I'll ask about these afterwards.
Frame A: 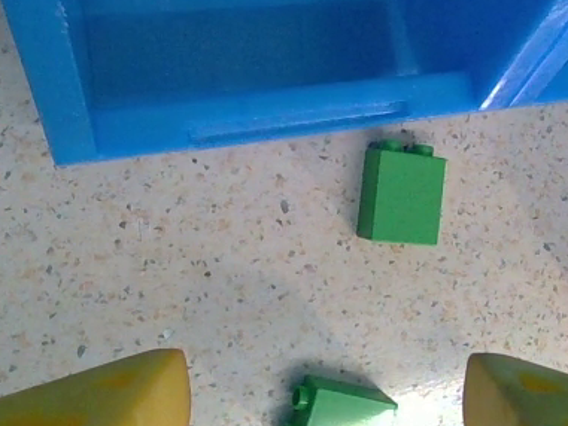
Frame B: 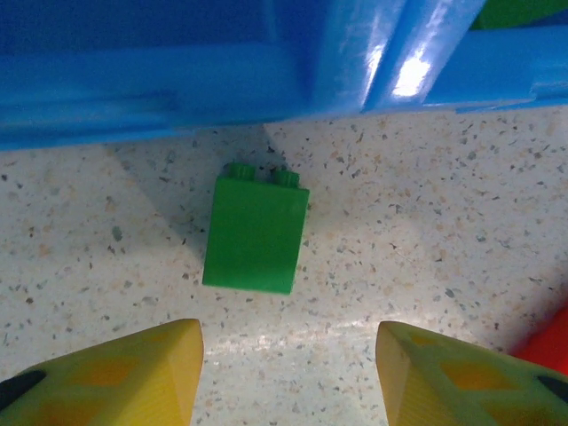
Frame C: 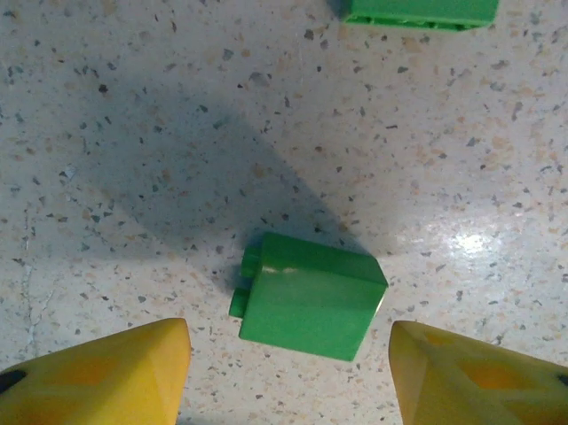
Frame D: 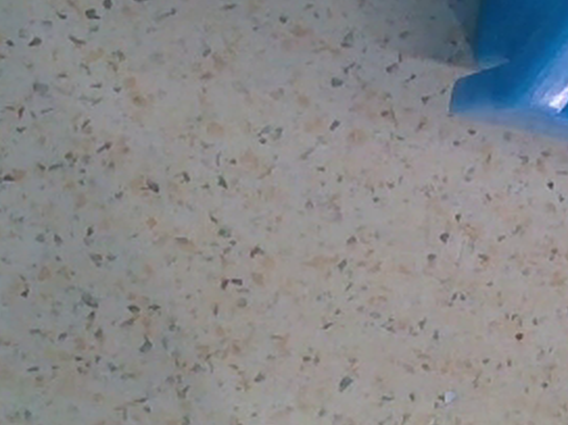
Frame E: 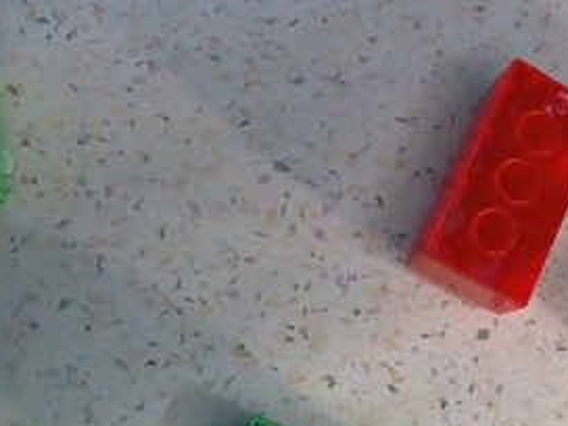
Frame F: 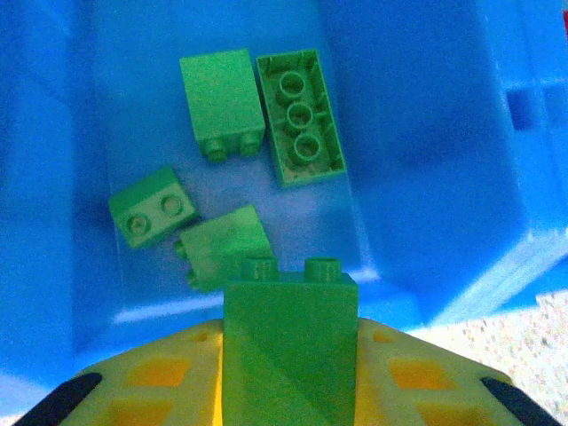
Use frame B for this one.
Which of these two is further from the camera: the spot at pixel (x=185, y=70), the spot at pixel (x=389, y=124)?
The spot at pixel (x=389, y=124), by depth.

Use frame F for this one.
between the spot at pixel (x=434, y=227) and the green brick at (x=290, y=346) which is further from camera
The spot at pixel (x=434, y=227), it's more distant.

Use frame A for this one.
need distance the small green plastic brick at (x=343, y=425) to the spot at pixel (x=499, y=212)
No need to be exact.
The distance is about 12 centimetres.

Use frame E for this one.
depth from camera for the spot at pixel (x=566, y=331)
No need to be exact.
Depth: 23 centimetres.

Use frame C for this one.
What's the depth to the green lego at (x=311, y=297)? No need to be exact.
Roughly 10 centimetres.

